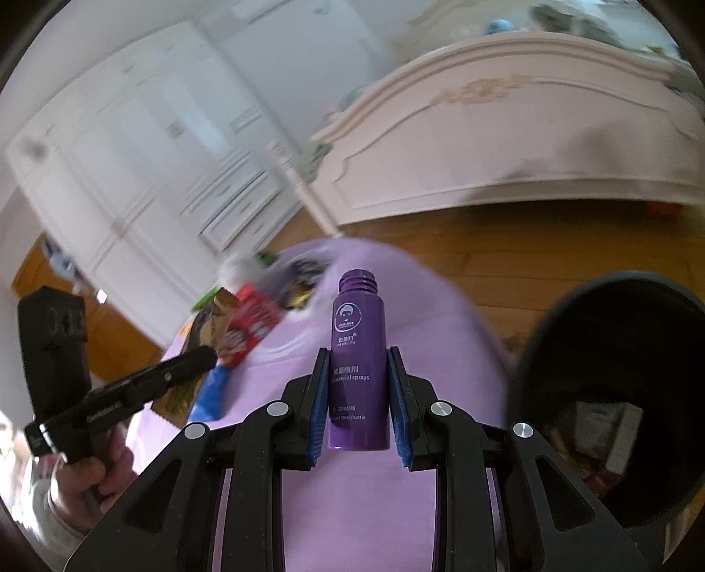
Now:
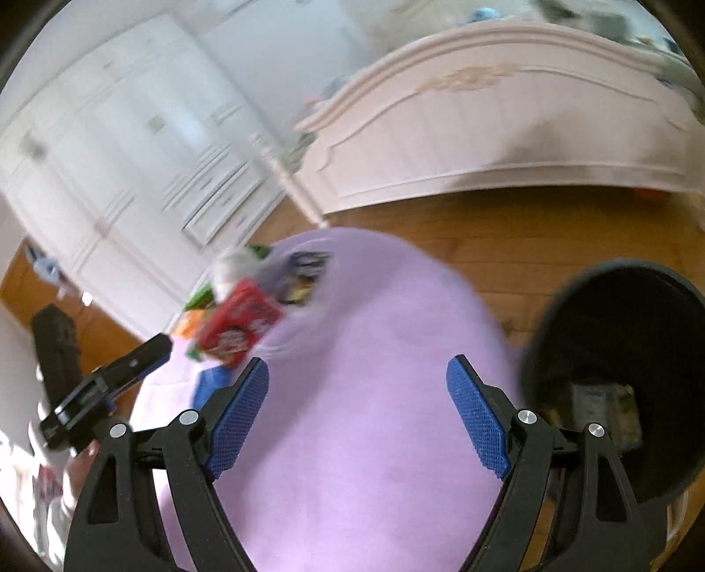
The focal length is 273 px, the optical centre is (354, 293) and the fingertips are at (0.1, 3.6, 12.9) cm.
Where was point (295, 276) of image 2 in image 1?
[297, 284]
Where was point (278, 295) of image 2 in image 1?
[280, 301]
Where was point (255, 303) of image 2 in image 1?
[256, 307]
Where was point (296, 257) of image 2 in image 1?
[298, 265]
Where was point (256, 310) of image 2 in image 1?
[256, 313]
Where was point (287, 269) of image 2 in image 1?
[290, 277]
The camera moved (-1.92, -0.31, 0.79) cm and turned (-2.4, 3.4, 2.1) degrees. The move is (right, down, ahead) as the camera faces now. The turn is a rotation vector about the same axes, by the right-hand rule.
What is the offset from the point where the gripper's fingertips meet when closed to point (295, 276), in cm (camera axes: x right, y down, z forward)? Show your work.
Match in image 1: (297, 284)
Lens distortion: small
With the camera's turn undone = (297, 284) rotated by (2.4, -3.4, -2.1) degrees = (279, 275)
Shift in x = 279 - 295 = -16 px
Pixels from centre = 279 - 354 = -75 px
Depth = (focal length · move right - pixels from centre · move ahead) / shift = (273 · (-1.92) - (-75) · 0.79) / (-16) = (-524.16 - (-59.25)) / (-16) = -464.91 / (-16) = 29.1 cm
Right of the camera = (x - centre x) · depth / focal length = (295 - 354) · 29.1 / 273 = -6.3 cm
Down from the camera = (y - centre y) · depth / focal length = (276 - 293) · 29.1 / 273 = -1.8 cm
From the fingertips = (right, down, depth) - fingertips = (-6.3, -1.8, 29.1) - (0.1, 3.6, 12.9) = (-6.4, -5.4, 16.2) cm
Between the fingers? no
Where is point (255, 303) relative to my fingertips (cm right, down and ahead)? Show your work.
Match in image 1: (256, 307)
Lens distortion: small
With the camera's turn undone = (256, 307) rotated by (2.4, -3.4, -2.1) degrees = (238, 300)
Shift in x = 238 - 255 = -17 px
Pixels from centre = 238 - 354 = -116 px
Depth = (focal length · move right - pixels from centre · move ahead) / shift = (273 · (-1.92) - (-116) · 0.79) / (-17) = (-524.16 - (-91.64)) / (-17) = -432.52 / (-17) = 25.4 cm
Right of the camera ≈ -9.7 cm
Down from the camera ≈ 0.9 cm
From the fingertips = (right, down, depth) - fingertips = (-9.7, 0.9, 25.4) - (0.1, 3.6, 12.9) = (-9.8, -2.7, 12.5) cm
Between the fingers? no
